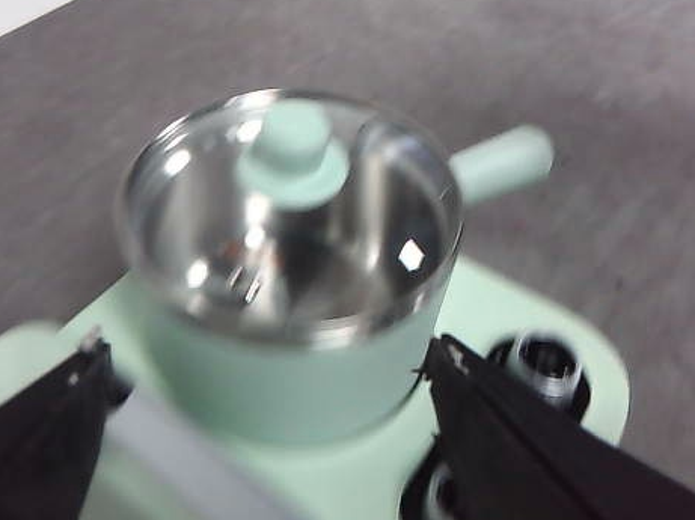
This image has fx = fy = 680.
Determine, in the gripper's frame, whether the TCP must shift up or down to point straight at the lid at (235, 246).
down
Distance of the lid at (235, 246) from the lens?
33.3 cm
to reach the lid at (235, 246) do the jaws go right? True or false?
false
